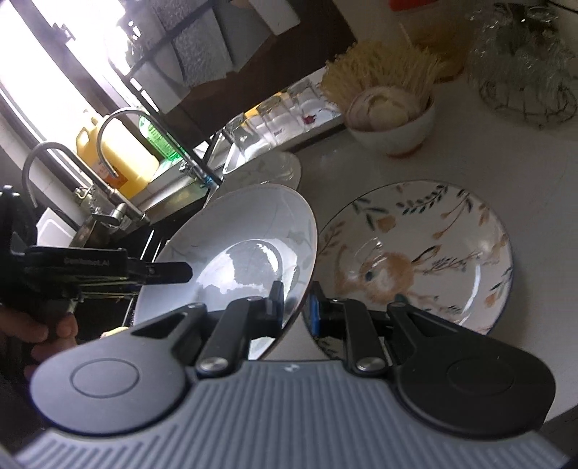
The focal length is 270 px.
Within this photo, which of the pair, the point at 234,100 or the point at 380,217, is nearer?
the point at 380,217

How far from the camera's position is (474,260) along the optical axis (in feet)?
0.588

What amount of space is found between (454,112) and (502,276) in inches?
10.56

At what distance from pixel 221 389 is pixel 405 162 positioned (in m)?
0.319

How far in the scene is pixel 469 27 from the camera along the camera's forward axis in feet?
0.965

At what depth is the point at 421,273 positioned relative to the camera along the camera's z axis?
205mm

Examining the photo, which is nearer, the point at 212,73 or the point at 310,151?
the point at 212,73

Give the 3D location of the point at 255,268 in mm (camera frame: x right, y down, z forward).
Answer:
(-27, 34, 189)

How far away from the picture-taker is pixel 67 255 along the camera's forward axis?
14.1 cm

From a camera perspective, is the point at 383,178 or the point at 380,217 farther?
the point at 383,178

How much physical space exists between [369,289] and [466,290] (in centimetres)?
8.6

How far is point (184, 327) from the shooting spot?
7.1 centimetres

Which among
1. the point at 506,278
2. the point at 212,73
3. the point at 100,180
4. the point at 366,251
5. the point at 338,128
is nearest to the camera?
the point at 506,278

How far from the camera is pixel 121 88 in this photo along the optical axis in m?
0.620

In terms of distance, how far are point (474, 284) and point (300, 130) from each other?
381mm

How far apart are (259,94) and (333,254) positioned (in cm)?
33.2

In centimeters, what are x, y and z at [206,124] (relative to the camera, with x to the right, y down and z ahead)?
(-16.9, -19.2, 48.1)

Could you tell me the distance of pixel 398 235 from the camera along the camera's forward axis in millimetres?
240

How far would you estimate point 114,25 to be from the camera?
10.13 inches

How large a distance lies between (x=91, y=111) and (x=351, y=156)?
2.490 feet

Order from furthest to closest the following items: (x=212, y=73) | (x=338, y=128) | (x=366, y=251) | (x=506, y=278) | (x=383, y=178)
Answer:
(x=338, y=128) > (x=212, y=73) > (x=383, y=178) > (x=366, y=251) > (x=506, y=278)

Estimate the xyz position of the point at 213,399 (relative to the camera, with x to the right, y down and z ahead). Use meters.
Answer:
(-0.016, 0.035, 0.043)

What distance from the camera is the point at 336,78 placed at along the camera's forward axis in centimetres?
30.1
